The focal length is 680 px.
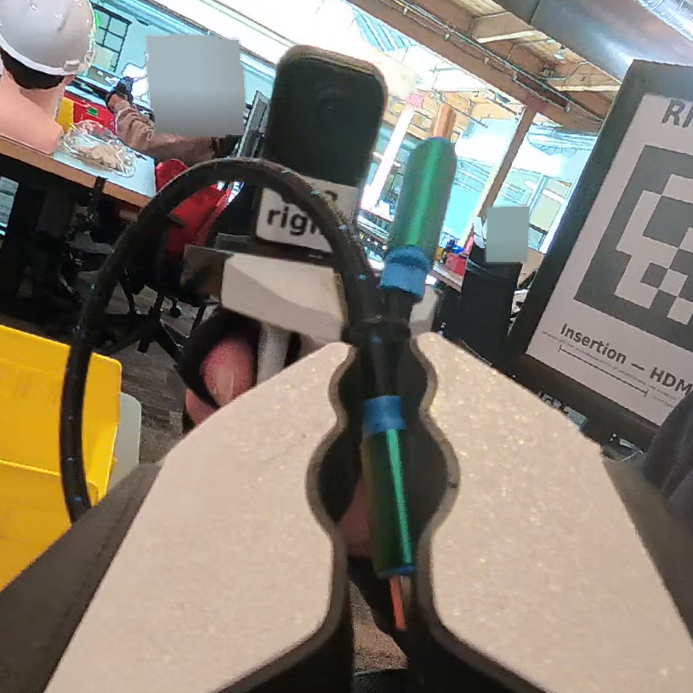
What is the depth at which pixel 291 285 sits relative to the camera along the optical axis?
0.585ft

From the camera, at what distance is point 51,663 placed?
0.067m

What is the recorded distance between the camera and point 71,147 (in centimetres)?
197.0

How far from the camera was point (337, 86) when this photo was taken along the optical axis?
281 millimetres

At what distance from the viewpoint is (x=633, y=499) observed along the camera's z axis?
0.276ft

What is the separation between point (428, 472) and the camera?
0.101 metres

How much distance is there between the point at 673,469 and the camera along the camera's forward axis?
39.2 cm

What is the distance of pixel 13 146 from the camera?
1.639m

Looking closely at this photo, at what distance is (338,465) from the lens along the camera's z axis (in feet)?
0.322
